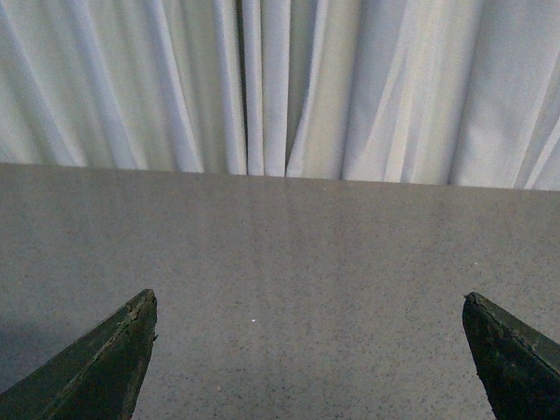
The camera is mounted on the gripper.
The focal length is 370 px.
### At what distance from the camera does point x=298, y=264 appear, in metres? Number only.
0.464

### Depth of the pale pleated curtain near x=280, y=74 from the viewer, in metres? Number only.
0.568

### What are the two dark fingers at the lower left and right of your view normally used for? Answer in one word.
Grasping

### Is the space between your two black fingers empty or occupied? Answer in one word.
Empty

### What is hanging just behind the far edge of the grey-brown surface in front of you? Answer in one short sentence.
A pale pleated curtain is hanging behind it.

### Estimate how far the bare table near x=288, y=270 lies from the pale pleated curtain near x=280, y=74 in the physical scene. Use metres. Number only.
0.304

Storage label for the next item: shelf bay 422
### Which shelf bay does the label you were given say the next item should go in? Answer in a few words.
Shelf bay 422

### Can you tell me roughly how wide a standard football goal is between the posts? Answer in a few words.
About 7.3 metres

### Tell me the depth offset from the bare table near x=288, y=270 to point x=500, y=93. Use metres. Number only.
0.069

